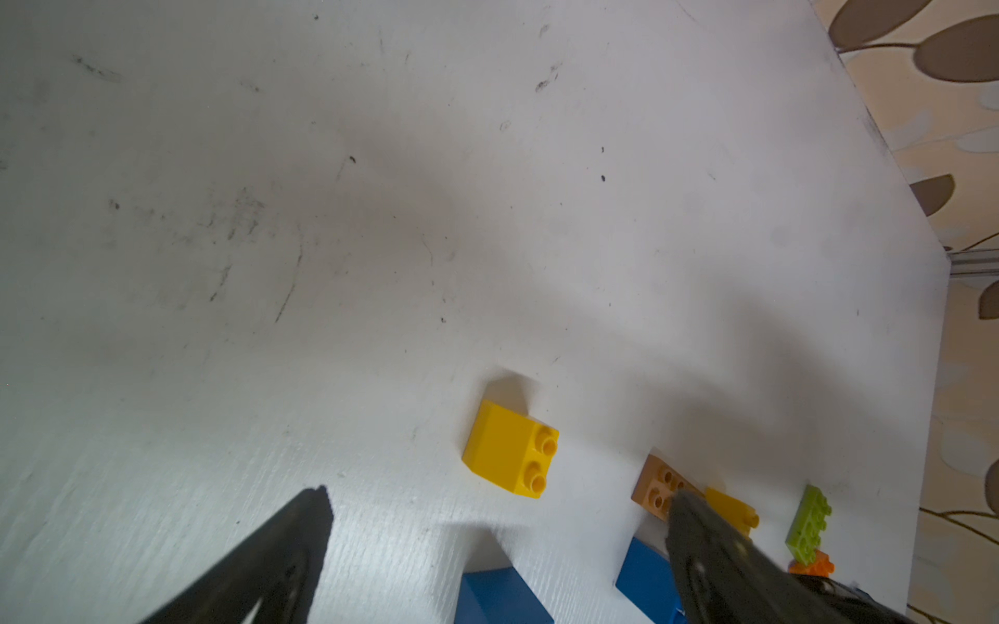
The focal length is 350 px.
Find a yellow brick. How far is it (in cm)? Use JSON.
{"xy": [501, 449], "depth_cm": 16.4}
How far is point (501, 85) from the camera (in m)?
0.18
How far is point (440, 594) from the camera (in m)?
0.17
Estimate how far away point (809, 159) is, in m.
0.34
